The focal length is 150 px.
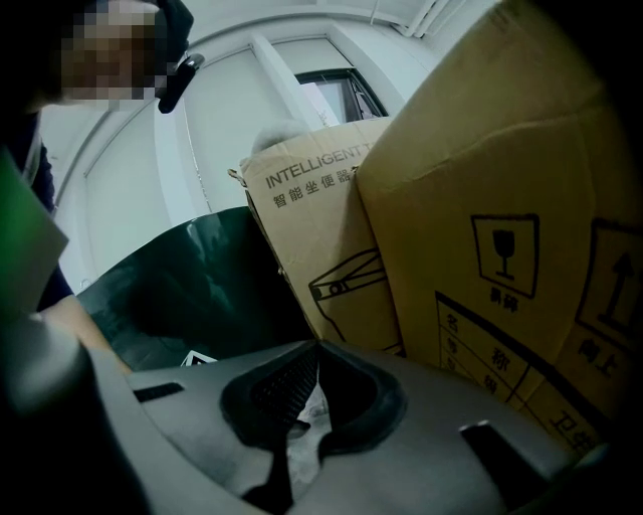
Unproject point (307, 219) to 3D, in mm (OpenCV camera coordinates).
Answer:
(-21, -60, 215)

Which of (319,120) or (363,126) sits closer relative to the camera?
(363,126)

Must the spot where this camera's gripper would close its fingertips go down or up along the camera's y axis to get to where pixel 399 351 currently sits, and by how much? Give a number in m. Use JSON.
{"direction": "down", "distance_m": 0.150}

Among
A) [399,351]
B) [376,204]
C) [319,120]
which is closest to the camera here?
[376,204]

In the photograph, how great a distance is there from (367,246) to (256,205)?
0.18 metres

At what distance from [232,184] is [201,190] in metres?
0.23

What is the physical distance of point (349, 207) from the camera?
0.698 ft

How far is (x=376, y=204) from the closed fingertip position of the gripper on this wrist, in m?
0.15

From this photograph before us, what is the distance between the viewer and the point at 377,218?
18.0 cm

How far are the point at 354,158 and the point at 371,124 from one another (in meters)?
0.08

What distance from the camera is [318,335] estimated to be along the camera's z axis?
0.885 ft

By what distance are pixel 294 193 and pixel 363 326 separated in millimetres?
260

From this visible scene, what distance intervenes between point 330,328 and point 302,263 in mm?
134

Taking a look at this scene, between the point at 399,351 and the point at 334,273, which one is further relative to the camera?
the point at 399,351

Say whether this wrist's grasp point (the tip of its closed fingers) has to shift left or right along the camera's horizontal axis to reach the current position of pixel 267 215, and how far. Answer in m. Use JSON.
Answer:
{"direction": "left", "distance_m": 0.073}

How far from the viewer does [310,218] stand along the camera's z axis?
214 millimetres

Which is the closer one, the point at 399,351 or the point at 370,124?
the point at 370,124

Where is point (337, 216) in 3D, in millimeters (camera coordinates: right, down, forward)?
(22, -65, 216)

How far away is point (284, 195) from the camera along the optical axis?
0.20 meters

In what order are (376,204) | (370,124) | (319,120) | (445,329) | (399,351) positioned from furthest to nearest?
(319,120) > (399,351) > (370,124) > (376,204) > (445,329)

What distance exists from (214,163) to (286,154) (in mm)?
1060

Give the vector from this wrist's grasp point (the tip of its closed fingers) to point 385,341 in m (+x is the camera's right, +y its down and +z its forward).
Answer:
(0.141, 0.118, 0.182)

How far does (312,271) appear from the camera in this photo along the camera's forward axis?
0.24m

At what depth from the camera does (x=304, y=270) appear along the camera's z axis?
0.23 meters

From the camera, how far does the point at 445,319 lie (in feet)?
0.33

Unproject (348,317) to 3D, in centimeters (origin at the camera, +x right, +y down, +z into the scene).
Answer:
(4.7, 10.2, 26.5)

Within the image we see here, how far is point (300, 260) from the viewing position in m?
0.23
